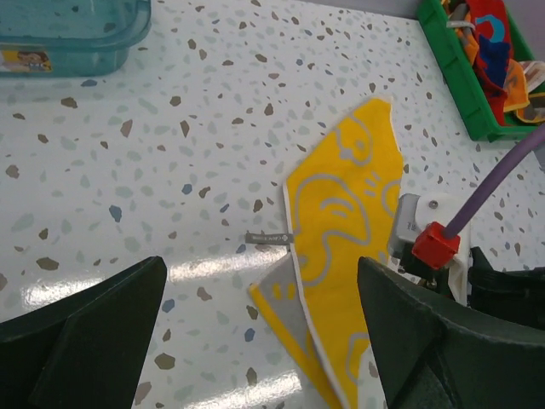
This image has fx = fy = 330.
The depth of pixel 393,332 is 10 cm.
The estimated depth of pixel 46,343 from the camera is 7 cm.
The estimated distance from pixel 393,332 to pixel 43,333 is 9 cm.
Pixel 46,343 and pixel 165,52 are 51 cm apart.
The actual distance between pixel 324,201 and pixel 358,328 is close to 18 cm.
As for pixel 383,178 and pixel 358,328, the farther away is pixel 383,178.
